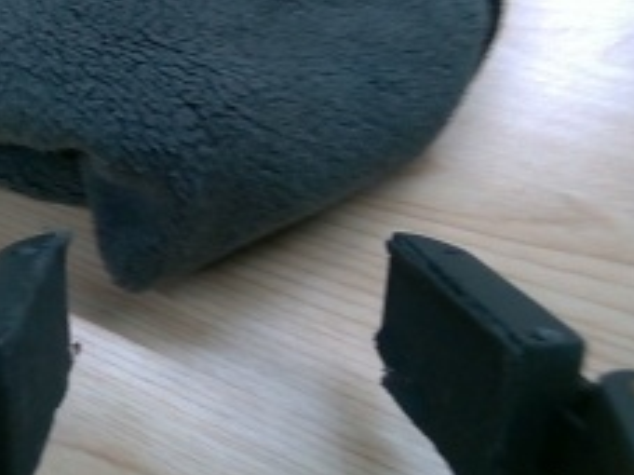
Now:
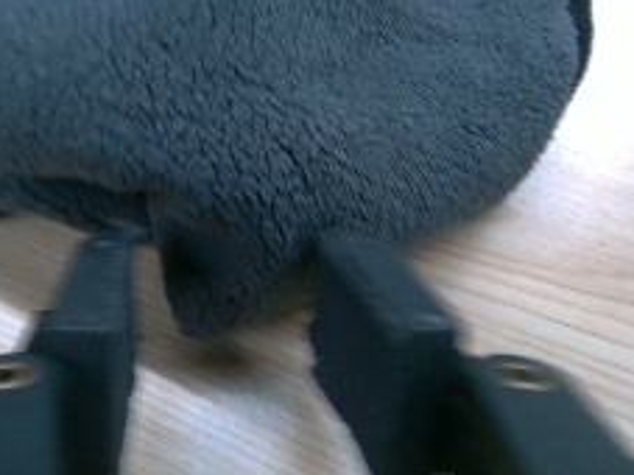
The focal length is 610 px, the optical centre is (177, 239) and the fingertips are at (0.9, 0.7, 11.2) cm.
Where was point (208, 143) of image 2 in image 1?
[114, 101]
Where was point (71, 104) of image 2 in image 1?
out of view
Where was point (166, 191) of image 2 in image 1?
[80, 147]
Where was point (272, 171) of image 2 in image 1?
[176, 125]
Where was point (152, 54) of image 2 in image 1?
[64, 22]
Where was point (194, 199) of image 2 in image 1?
[105, 153]
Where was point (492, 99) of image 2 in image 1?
[403, 56]
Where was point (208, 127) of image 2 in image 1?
[115, 86]
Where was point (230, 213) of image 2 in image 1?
[139, 165]
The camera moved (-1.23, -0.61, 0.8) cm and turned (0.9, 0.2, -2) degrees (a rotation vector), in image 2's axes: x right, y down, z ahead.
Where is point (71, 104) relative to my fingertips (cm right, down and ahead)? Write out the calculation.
Same point in image 1: out of view, so can't triangulate
Estimated depth ≈ 9.0 cm
Right of the camera = (x - centre x) × depth / focal length = (71 - 177) × 9.0 / 610 = -1.6 cm
Down from the camera = (y - centre y) × depth / focal length = (104 - 239) × 9.0 / 610 = -2.0 cm
From the fingertips = (right, down, depth) - fingertips = (-1.6, -2.0, 9.0) - (0.9, 0.7, 11.2) = (-2.5, -2.7, -2.2) cm
Between the fingers? no
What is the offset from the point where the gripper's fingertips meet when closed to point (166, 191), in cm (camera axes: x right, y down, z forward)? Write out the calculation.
Same point in image 1: (80, 147)
Lens distortion: small
Without the rotation = (80, 147) rotated by (-0.9, -0.2, 2) degrees = (81, 153)
Shift in x = 81 - 166 = -85 px
Pixels from centre = 81 - 177 = -96 px
Depth = (focal length × move right - pixels from centre × move ahead) / shift = (610 × (-1.23) - (-96) × 0.8) / (-85) = (-750.3 - (-76.8)) / (-85) = -673.5 / (-85) = 7.9 cm
Right of the camera = (x - centre x) × depth / focal length = (166 - 177) × 7.9 / 610 = -0.1 cm
Down from the camera = (y - centre y) × depth / focal length = (191 - 239) × 7.9 / 610 = -0.6 cm
From the fingertips = (right, down, depth) - fingertips = (-0.1, -0.6, 7.9) - (0.9, 0.7, 11.2) = (-1.0, -1.3, -3.3) cm
Between the fingers? no
